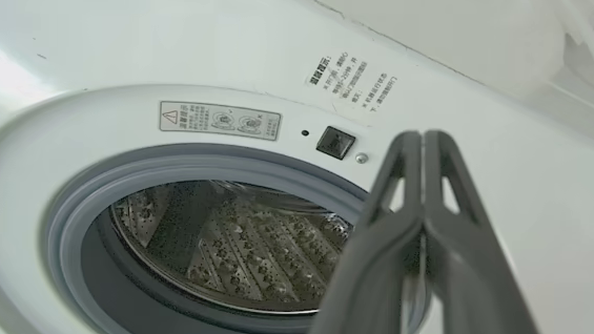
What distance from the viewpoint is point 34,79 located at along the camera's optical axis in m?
0.364

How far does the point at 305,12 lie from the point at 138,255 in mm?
429

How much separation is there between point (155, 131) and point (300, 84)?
0.417ft

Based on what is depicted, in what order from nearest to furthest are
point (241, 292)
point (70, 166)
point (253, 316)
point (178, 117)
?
1. point (178, 117)
2. point (70, 166)
3. point (253, 316)
4. point (241, 292)

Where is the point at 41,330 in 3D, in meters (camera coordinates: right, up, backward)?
(-0.253, -0.163, -0.608)

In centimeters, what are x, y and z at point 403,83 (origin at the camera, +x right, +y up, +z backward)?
(6.5, 5.2, -31.4)

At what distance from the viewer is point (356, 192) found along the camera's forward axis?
41.0 cm

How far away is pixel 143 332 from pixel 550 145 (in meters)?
0.460

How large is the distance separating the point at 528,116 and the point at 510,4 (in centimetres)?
20.7

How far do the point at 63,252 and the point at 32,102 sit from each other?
0.575ft

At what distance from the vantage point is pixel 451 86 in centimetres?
30.9

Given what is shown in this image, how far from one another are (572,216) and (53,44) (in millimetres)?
367

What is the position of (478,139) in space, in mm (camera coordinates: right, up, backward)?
(119, 18, -331)

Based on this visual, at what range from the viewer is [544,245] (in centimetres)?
38.7

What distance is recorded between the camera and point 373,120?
33.5 centimetres

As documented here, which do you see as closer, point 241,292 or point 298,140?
point 298,140

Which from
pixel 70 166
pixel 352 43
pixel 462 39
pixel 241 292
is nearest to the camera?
pixel 352 43

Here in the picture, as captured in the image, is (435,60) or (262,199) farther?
(262,199)

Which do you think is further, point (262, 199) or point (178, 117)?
point (262, 199)

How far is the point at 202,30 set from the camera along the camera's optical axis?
0.316 meters

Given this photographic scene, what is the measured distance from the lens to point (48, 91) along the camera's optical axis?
368 millimetres

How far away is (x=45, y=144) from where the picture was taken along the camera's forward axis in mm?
421

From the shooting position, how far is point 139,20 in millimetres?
320
